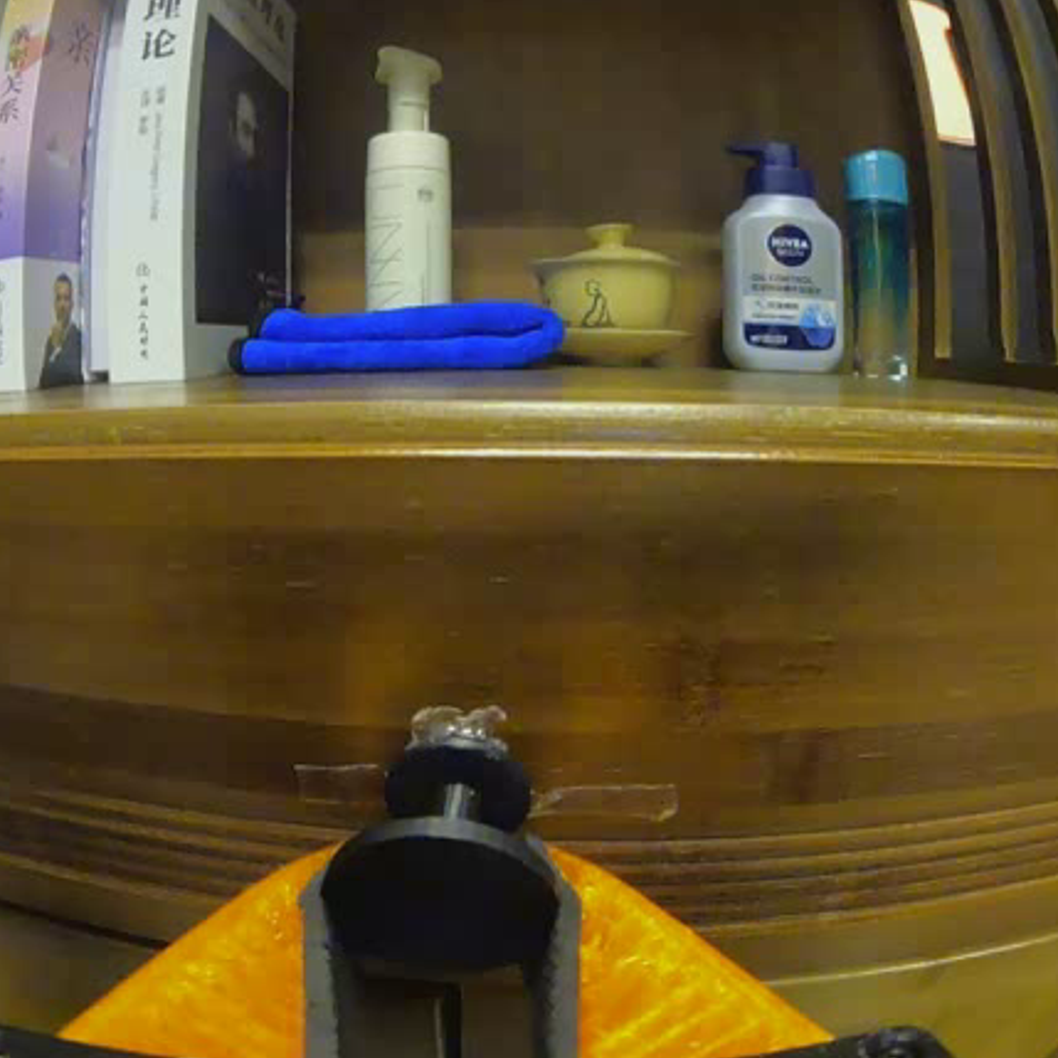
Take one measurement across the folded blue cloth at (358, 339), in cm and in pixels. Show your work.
True size ≈ 13.7 cm
Edge pixels: (237, 343), (562, 333)
Size in the image = √((562 − 237)² + (343 − 333)²) = 325 px
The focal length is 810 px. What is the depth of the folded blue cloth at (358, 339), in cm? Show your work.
Distance from the camera = focal length × true size / size in the image = 810 × 13.7 / 325 = 34.1 cm
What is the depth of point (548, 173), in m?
0.450
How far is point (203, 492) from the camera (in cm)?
14.5
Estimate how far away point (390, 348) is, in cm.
32.2
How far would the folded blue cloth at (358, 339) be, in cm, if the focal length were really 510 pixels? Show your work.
Distance from the camera = focal length × true size / size in the image = 510 × 13.7 / 325 = 21.5 cm
